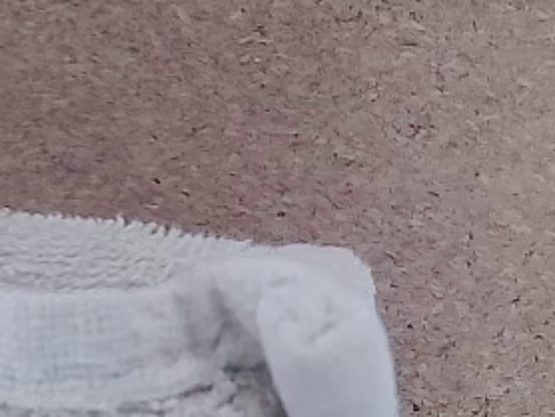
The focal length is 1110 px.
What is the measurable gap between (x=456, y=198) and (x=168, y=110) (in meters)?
0.048

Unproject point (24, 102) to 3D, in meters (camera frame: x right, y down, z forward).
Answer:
(-0.041, -0.017, 0.173)

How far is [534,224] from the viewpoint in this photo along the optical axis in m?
0.176

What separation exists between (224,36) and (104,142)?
0.084 ft

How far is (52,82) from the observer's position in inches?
6.83

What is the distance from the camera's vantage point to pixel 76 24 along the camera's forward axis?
17.5cm

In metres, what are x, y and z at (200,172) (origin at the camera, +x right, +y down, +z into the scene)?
(-0.012, -0.006, 0.173)

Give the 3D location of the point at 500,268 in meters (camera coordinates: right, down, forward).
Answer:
(0.036, 0.009, 0.175)

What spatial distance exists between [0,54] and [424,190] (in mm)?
72

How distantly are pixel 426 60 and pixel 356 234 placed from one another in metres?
0.031

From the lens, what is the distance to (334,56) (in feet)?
0.581

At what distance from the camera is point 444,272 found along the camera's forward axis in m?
0.174

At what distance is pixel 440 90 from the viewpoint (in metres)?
0.178

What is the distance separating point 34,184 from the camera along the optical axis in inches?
6.74

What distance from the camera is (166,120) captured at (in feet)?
0.571

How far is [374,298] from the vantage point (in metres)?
0.172
